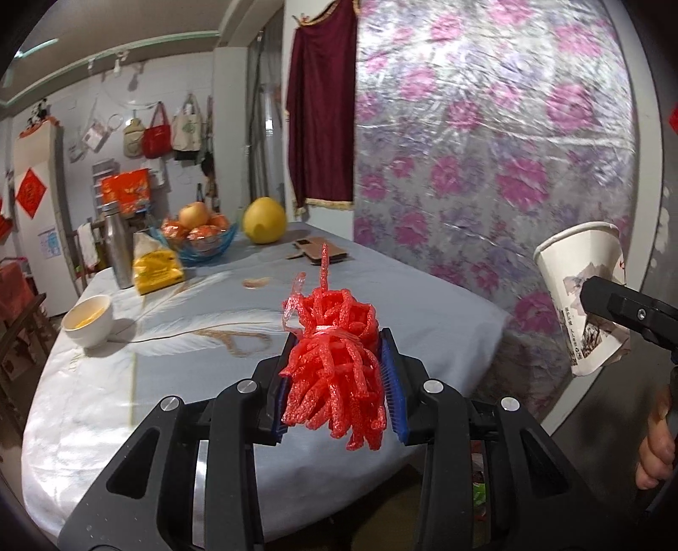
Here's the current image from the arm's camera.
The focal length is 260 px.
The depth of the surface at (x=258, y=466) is 6.9 in.
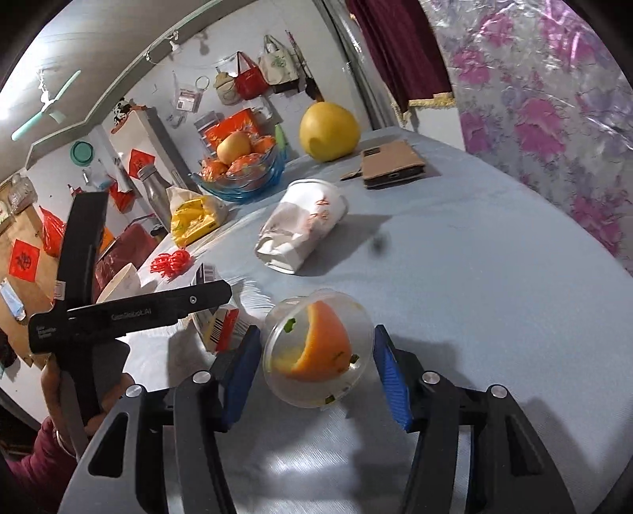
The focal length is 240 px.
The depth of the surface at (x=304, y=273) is 8.8 in.
